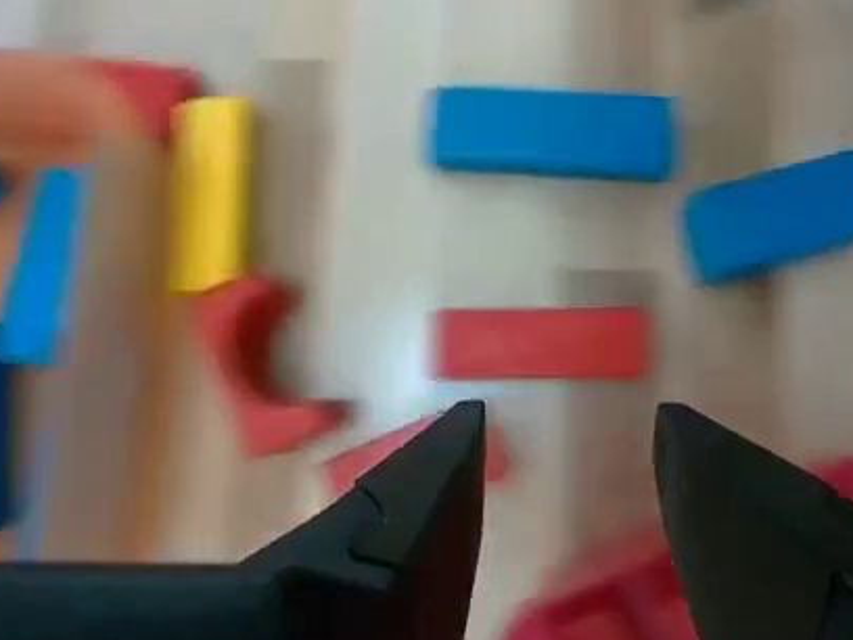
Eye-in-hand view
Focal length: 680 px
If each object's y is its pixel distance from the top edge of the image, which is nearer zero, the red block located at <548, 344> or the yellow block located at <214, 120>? the yellow block
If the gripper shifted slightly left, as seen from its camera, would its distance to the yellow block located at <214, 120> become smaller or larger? smaller
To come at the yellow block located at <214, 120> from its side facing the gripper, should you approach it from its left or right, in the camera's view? right
